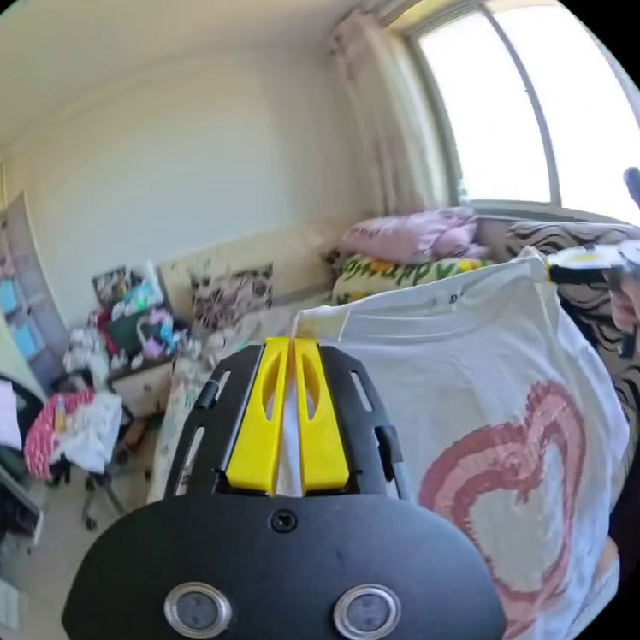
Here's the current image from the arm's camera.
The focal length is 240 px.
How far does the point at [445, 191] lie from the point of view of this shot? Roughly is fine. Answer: It's roughly 67 in from the lens.
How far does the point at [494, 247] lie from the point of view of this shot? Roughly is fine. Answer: It's roughly 50 in from the lens.
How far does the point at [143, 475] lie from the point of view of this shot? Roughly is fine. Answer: It's roughly 41 in from the lens.
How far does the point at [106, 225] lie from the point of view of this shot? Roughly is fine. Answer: It's roughly 59 in from the lens.
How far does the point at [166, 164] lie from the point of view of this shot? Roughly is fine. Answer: It's roughly 62 in from the lens.
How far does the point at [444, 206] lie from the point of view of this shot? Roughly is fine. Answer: It's roughly 68 in from the lens.
